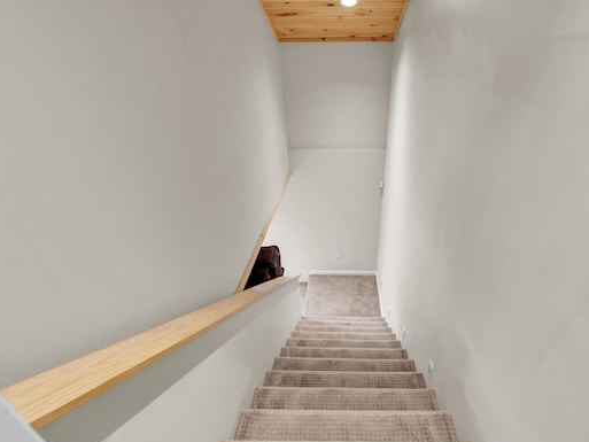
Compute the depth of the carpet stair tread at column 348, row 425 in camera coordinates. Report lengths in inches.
The camera is 64in from the carpet stair tread at column 348, row 425.
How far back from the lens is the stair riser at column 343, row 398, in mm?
That's 1851mm.
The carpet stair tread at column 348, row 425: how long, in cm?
It measures roughly 95cm.
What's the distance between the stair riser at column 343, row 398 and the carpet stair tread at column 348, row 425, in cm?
Just about 22cm.
